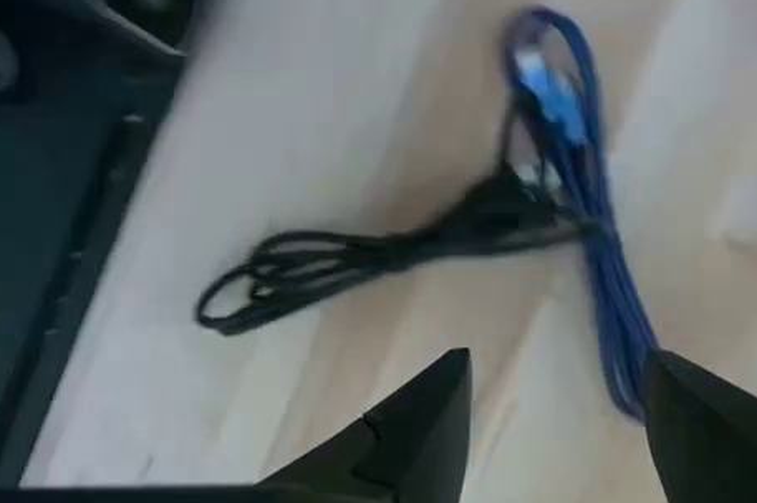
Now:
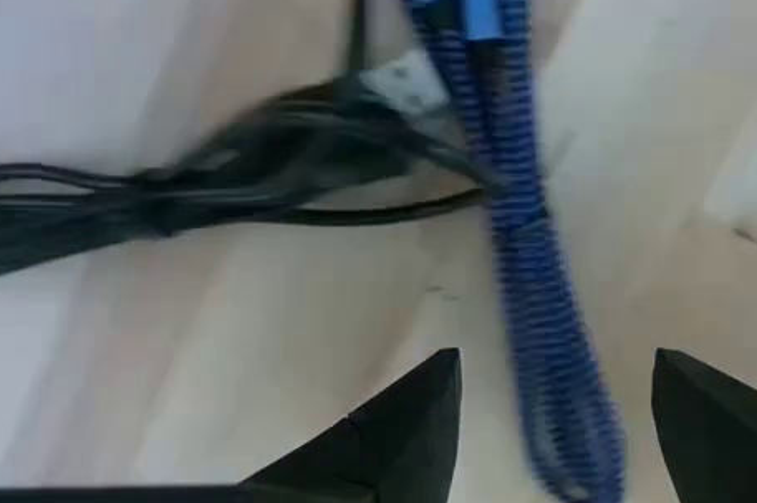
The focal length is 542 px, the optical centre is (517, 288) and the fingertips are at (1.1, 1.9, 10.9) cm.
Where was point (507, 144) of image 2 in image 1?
[599, 205]
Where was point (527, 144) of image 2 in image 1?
[605, 203]
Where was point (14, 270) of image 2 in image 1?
[315, 302]
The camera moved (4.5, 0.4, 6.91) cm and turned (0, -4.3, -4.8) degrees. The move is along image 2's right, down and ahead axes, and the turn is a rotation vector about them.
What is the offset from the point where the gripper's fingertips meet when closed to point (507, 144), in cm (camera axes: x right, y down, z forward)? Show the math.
Match in image 1: (599, 205)
Lens distortion: small
Corrected for the turn = (599, 205) rotated by (0, 4.3, 4.8) degrees = (648, 213)
Parallax in x = 648 − 507 = 141 px
Pixels from centre = 648 − 517 = 131 px
Depth = (focal length × move right − pixels from centre × move ahead) / parallax = (542 × 4.5 − 131 × 6.91) / 141 = (2439 − 905.21) / 141 = 1533.79 / 141 = 10.9 cm
Right of the camera = (x − centre x) × depth / focal length = (507 − 517) × 10.9 / 542 = -0.2 cm
Down from the camera = (y − centre y) × depth / focal length = (144 − 288) × 10.9 / 542 = -2.9 cm
From the fingertips = (right, down, depth) − fingertips = (-0.2, -2.9, 10.9) − (1.1, 1.9, 10.9) = (-1.3, -4.8, 0.0) cm
Is that point where the fingertips would close? no
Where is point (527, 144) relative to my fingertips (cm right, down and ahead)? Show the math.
Match in image 1: (605, 203)
Lens distortion: small
Corrected for the turn = (605, 203) rotated by (0, 4.3, 4.8) degrees = (654, 211)
Parallax in x = 654 − 527 = 127 px
Pixels from centre = 654 − 517 = 137 px
Depth = (focal length × move right − pixels from centre × move ahead) / parallax = (542 × 4.5 − 137 × 6.91) / 127 = (2439 − 946.67) / 127 = 1492.33 / 127 = 11.8 cm
Right of the camera = (x − centre x) × depth / focal length = (527 − 517) × 11.8 / 542 = 0.2 cm
Down from the camera = (y − centre y) × depth / focal length = (144 − 288) × 11.8 / 542 = -3.1 cm
From the fingertips = (right, down, depth) − fingertips = (0.2, -3.1, 11.8) − (1.1, 1.9, 10.9) = (-0.9, -5.0, 0.9) cm
Is that point where the fingertips would close? no
